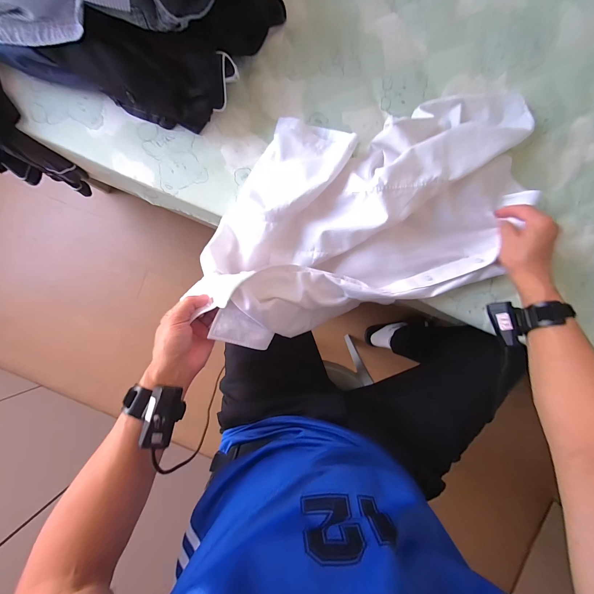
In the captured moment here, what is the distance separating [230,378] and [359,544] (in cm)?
32.4

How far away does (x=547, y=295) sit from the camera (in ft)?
1.273

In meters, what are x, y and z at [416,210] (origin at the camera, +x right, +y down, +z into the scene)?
(0.201, -0.145, 0.455)

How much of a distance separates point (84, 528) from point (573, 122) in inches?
37.57

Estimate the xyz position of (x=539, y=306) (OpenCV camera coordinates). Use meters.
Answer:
(0.351, 0.014, 0.393)

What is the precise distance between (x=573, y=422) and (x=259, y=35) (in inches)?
29.98

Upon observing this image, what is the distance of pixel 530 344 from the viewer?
1.326 ft

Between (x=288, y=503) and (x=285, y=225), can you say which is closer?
(x=288, y=503)

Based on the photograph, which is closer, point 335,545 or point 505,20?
point 335,545

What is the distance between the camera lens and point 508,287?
0.489 meters

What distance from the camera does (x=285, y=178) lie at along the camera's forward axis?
1.518 feet

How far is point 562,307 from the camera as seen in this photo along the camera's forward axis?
383 mm

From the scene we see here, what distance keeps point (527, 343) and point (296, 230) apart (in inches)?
15.83

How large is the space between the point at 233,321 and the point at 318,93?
1.491 ft

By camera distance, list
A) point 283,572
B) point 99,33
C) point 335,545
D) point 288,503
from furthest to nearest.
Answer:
point 99,33
point 288,503
point 335,545
point 283,572

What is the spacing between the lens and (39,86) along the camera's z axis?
1.665 ft

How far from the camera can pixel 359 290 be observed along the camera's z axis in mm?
481

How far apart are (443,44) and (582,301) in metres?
0.560

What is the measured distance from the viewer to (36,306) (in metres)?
1.142

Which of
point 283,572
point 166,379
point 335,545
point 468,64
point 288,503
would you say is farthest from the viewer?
point 468,64

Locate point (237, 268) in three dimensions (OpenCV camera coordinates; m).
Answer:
(-0.101, -0.049, 0.458)

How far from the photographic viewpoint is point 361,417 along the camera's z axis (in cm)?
59.1

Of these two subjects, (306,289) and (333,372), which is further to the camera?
(333,372)
